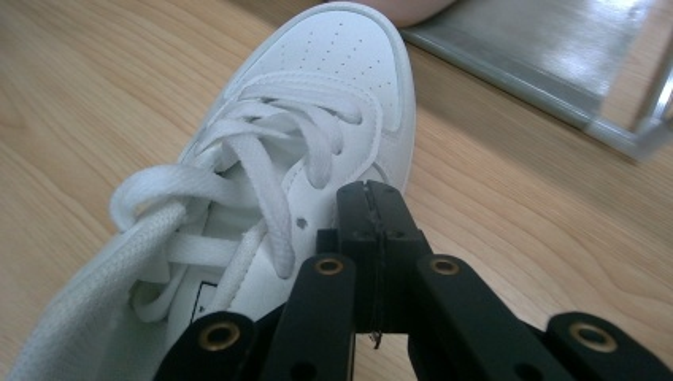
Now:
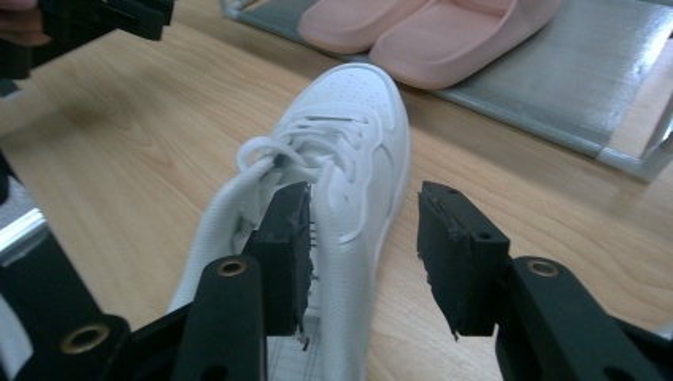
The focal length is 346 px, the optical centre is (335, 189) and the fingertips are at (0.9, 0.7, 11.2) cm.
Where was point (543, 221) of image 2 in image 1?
[521, 212]
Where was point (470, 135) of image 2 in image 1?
[438, 94]
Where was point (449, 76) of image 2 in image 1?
[416, 11]
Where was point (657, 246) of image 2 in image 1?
[644, 244]
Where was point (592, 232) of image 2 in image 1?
[575, 227]
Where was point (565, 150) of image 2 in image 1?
[550, 117]
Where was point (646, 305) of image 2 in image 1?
[629, 319]
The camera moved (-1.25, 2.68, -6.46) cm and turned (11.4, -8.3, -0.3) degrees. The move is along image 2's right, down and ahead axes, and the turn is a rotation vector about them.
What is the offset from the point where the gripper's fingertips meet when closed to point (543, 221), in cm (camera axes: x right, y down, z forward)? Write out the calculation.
In image 1: (521, 212)
Lens distortion: small
With the camera's turn undone = (521, 212) rotated by (-11.4, 8.3, 0.3) degrees = (600, 290)
Shift in y = 290 − 221 = 69 px
Pixels from centre = 290 − 189 = 101 px
Depth = (focal length × move down − pixels from centre × move ahead) ÷ shift = (346 × 2.68 − 101 × (-6.46)) ÷ 69 = (927.28 − (-652.46)) ÷ 69 = 1579.74 ÷ 69 = 22.9 cm
Right of the camera = (x − centre x) × depth ÷ focal length = (543 − 335) × 22.9 ÷ 346 = 13.8 cm
Down from the camera = (y − centre y) × depth ÷ focal length = (221 − 189) × 22.9 ÷ 346 = 2.1 cm
Offset = (right, down, depth) − fingertips = (13.8, 2.1, 22.9) − (0.9, 0.7, 11.2) = (12.9, 1.4, 11.7) cm
If I closed now, would that point be between the fingertips? no
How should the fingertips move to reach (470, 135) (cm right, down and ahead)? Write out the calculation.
In image 1: (438, 94)
Lens distortion: small
With the camera's turn undone = (438, 94) rotated by (-11.4, 8.3, 0.3) degrees = (491, 163)
Shift in y = 163 − 135 = 28 px
Pixels from centre = 163 − 189 = -26 px
Depth = (focal length × move down − pixels from centre × move ahead) ÷ shift = (346 × 2.68 − (-26) × (-6.46)) ÷ 28 = (927.28 − 167.96) ÷ 28 = 759.32 ÷ 28 = 27.1 cm
Right of the camera = (x − centre x) × depth ÷ focal length = (470 − 335) × 27.1 ÷ 346 = 10.6 cm
Down from the camera = (y − centre y) × depth ÷ focal length = (135 − 189) × 27.1 ÷ 346 = -4.2 cm
Offset = (right, down, depth) − fingertips = (10.6, -4.2, 27.1) − (0.9, 0.7, 11.2) = (9.7, -4.9, 15.9) cm
If I closed now, would that point be between the fingertips? no
